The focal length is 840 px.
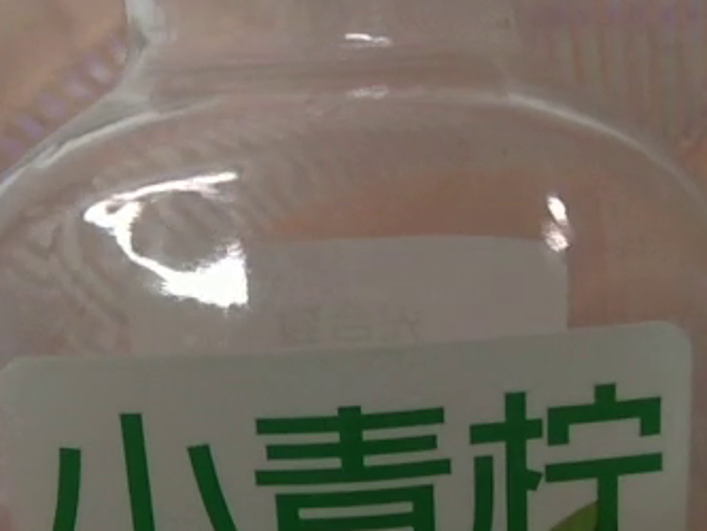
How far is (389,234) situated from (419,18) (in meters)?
0.026

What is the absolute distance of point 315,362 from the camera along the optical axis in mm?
61

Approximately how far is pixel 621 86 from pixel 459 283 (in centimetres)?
13.2

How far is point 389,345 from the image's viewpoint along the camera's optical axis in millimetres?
61

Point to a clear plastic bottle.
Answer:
(351, 398)

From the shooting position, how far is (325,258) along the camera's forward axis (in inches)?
2.60

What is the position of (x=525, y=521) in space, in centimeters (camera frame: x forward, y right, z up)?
(6.3, 1.3, -1.9)

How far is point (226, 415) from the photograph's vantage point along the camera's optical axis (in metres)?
0.061

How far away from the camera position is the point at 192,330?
66 millimetres

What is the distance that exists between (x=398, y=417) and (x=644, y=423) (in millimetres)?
19

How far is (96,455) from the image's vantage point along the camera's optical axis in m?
0.062

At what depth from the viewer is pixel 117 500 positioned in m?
0.062

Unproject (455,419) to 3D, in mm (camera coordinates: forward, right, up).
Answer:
(62, 8, -11)

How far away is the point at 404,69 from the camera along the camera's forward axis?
8.1 centimetres
